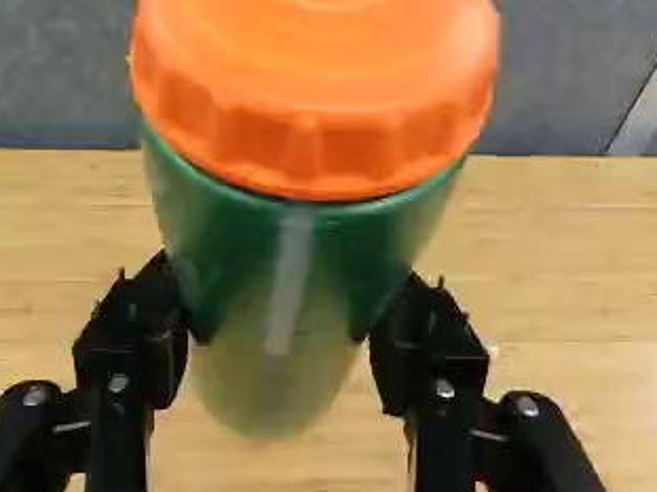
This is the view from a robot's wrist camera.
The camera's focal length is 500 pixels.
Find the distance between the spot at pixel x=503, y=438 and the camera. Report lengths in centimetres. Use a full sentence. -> The spot at pixel x=503, y=438 lies at roughly 12.9 centimetres from the camera.
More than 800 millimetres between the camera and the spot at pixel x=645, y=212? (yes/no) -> No.
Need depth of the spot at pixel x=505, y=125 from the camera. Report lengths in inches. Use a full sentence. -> The range from the camera to the spot at pixel x=505, y=125 is 19.9 inches.
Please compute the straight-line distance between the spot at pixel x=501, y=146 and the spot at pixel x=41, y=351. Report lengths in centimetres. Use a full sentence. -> Measured point to point, the spot at pixel x=501, y=146 and the spot at pixel x=41, y=351 are 45.0 centimetres apart.
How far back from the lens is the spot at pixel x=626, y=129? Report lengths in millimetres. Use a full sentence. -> The z-distance from the camera to the spot at pixel x=626, y=129 is 523 millimetres.
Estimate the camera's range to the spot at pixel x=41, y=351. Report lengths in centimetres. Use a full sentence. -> In this image, the depth of the spot at pixel x=41, y=351 is roughly 31.5 centimetres.
